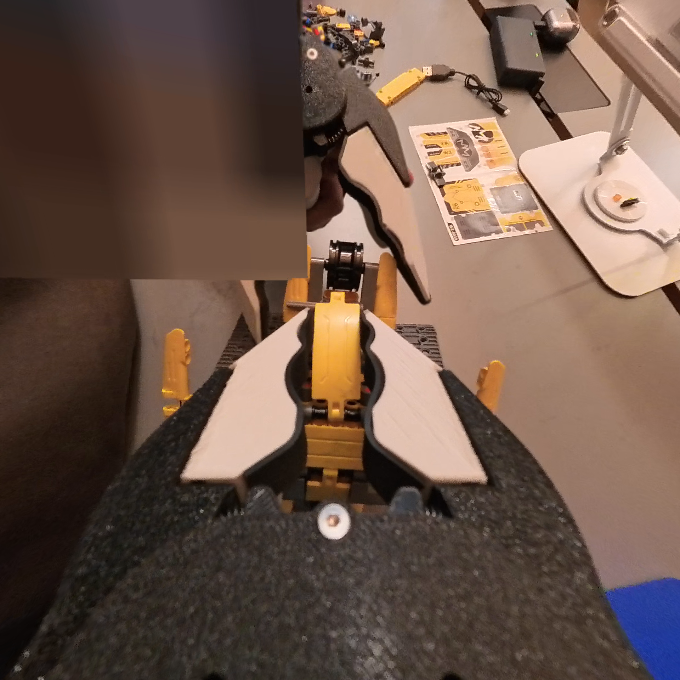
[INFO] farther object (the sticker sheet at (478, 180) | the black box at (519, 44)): black box
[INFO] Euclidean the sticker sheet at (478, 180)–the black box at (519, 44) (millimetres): 255
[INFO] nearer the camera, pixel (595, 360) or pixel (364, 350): pixel (364, 350)
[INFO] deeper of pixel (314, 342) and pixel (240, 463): pixel (314, 342)
